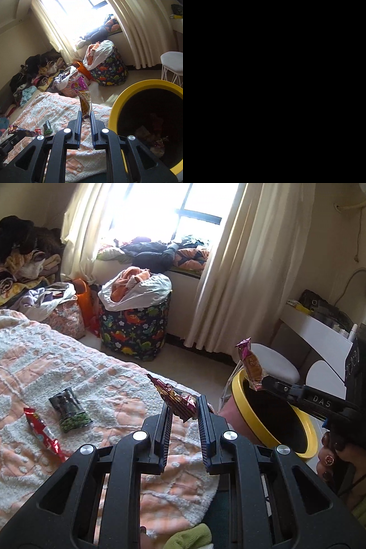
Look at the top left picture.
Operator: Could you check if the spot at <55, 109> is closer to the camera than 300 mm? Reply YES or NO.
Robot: NO
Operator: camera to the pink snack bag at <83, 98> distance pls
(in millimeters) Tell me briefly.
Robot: Measured from the camera, the pink snack bag at <83, 98> is 138 mm away.
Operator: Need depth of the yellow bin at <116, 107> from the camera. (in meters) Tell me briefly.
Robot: The z-distance from the camera to the yellow bin at <116, 107> is 0.195 m.
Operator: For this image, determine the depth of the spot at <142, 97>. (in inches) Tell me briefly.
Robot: The spot at <142, 97> has a depth from the camera of 9.2 in.
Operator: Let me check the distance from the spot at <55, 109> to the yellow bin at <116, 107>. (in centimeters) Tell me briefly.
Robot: The spot at <55, 109> and the yellow bin at <116, 107> are 32.9 cm apart.
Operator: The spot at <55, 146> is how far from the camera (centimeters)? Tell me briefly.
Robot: The depth of the spot at <55, 146> is 5.4 cm.
